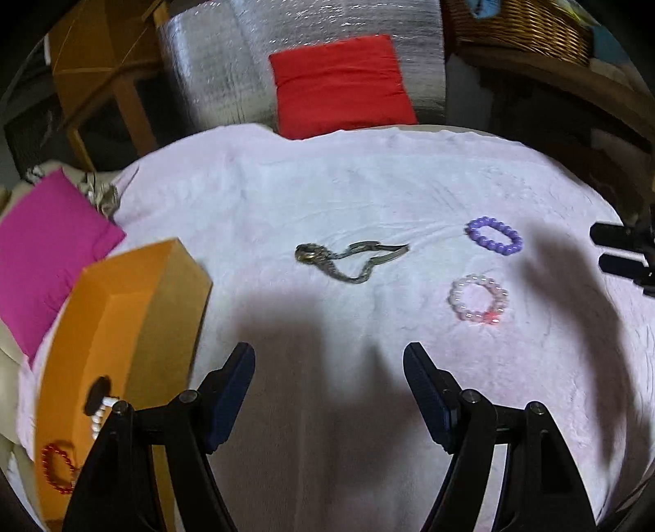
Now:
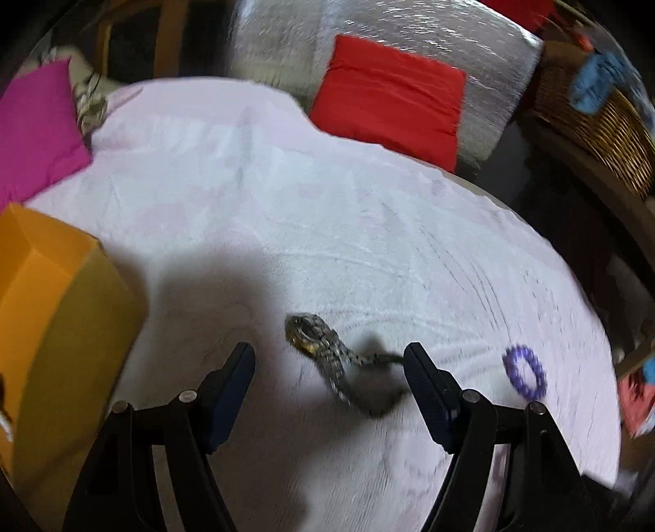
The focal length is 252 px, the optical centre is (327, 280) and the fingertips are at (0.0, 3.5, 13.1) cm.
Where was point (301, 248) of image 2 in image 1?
[297, 215]
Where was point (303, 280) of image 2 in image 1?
[302, 231]
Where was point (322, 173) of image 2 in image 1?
[301, 168]
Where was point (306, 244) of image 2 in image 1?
[299, 212]
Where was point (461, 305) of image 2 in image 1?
[418, 208]
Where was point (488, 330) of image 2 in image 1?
[444, 215]
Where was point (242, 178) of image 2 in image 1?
[245, 195]
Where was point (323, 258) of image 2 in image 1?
[312, 216]
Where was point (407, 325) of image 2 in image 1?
[373, 230]
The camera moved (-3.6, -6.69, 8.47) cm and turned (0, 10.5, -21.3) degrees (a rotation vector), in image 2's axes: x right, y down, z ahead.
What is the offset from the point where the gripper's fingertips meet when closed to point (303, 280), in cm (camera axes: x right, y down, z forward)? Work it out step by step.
In image 1: (302, 231)
Lens distortion: small
Corrected for the turn = (302, 231) rotated by (0, -10.5, 21.3) degrees = (276, 215)
Disparity in y = 215 - 280 = -65 px
Pixels from centre = 215 - 280 = -65 px
Depth = (focal length * move down - pixels from centre * move ahead) / disparity = (252 * (-6.69) - (-65) * 8.47) / (-65) = (-1685.88 - (-550.55)) / (-65) = -1135.33 / (-65) = 17.5 cm
Right of the camera = (x - centre x) * depth / focal length = (303 - 327) * 17.5 / 252 = -1.7 cm
Down from the camera = (y - centre y) * depth / focal length = (280 - 280) * 17.5 / 252 = 0.0 cm
Offset = (right, down, depth) - fingertips = (-1.7, 0.0, 17.5) - (0.0, 3.5, 13.1) = (-1.7, -3.5, 4.4) cm
Between the fingers? no
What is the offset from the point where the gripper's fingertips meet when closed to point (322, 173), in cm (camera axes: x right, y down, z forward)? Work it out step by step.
In image 1: (301, 168)
Lens distortion: small
Corrected for the turn = (301, 168) rotated by (0, -10.5, 21.3) degrees = (298, 155)
Disparity in x = 298 - 322 = -24 px
Pixels from centre = 298 - 327 = -29 px
Depth = (focal length * move right - pixels from centre * move ahead) / disparity = (252 * (-3.6) - (-29) * 8.47) / (-24) = (-907.2 - (-245.63)) / (-24) = -661.57 / (-24) = 27.6 cm
Right of the camera ~ -0.5 cm
Down from the camera ~ -12.5 cm
Offset = (right, down, depth) - fingertips = (-0.5, -12.5, 27.6) - (0.0, 3.5, 13.1) = (-0.5, -16.0, 14.5) cm
Between the fingers? no
